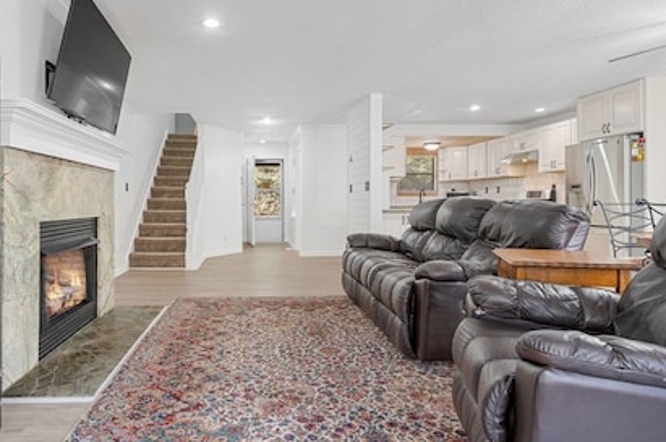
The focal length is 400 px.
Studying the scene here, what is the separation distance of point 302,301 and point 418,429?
2.14 meters

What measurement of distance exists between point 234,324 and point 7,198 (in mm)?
1838

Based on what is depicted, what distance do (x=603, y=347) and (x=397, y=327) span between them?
5.07 ft

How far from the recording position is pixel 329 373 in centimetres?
237

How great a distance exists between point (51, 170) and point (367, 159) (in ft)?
12.5

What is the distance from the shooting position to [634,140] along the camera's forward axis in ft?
17.5

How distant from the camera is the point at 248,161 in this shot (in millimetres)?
9188

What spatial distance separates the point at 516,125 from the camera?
8017 millimetres

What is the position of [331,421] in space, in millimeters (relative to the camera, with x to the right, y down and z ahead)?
(-33, 887, 1884)

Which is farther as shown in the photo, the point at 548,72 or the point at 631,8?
the point at 548,72

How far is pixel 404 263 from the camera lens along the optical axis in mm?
3465

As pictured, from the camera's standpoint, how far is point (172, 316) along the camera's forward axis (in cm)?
325

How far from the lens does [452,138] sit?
8344mm

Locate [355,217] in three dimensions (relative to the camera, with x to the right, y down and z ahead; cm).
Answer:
(24, -6, 580)

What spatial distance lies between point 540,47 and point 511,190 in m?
4.32

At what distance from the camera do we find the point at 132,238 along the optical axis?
18.3 ft

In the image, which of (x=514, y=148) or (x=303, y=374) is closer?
(x=303, y=374)

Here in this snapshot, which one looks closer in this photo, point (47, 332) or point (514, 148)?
point (47, 332)

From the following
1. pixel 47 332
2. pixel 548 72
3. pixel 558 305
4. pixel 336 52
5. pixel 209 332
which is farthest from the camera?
pixel 548 72

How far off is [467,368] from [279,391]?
0.99 meters

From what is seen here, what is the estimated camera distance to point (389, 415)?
198 cm

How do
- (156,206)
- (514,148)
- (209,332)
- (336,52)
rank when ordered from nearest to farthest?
(209,332), (336,52), (156,206), (514,148)

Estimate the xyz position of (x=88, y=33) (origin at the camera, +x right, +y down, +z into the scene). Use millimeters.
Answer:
(-1489, -1144, 2163)
